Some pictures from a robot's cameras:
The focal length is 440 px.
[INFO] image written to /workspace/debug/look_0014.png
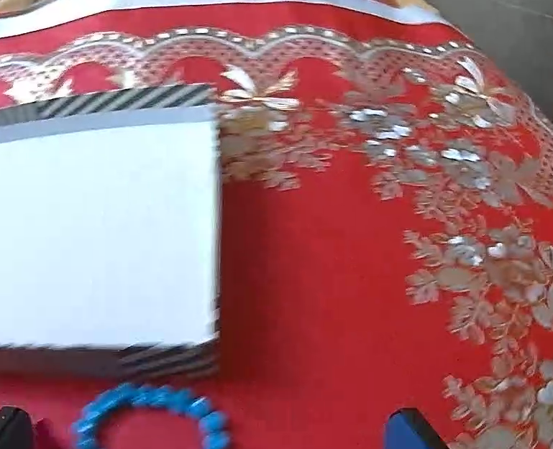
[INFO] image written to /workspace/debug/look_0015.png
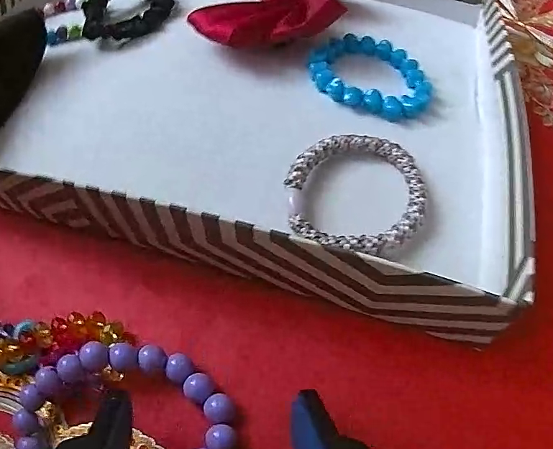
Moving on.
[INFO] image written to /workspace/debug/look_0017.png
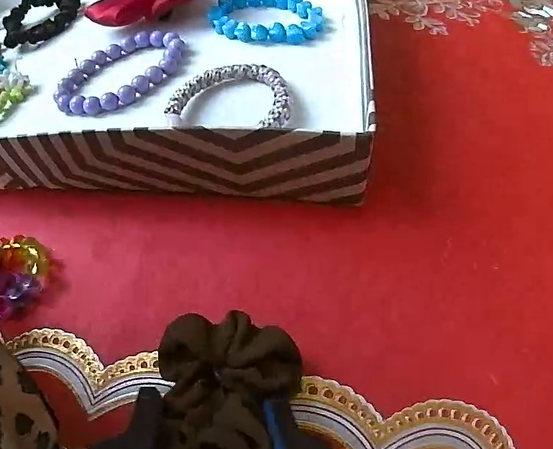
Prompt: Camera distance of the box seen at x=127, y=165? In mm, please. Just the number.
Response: 156

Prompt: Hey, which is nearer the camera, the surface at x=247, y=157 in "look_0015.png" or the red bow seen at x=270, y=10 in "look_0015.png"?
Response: surface at x=247, y=157 in "look_0015.png"

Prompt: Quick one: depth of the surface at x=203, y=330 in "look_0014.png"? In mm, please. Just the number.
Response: 221

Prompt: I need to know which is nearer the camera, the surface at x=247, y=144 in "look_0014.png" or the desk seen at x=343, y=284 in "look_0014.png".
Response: desk seen at x=343, y=284 in "look_0014.png"

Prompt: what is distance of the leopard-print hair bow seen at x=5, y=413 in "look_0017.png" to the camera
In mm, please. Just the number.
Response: 99

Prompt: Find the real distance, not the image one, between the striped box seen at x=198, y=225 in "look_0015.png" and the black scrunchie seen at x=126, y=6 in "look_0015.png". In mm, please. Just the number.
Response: 232

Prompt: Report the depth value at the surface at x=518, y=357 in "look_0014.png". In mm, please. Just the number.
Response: 223

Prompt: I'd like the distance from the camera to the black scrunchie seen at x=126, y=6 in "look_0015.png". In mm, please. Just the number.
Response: 278

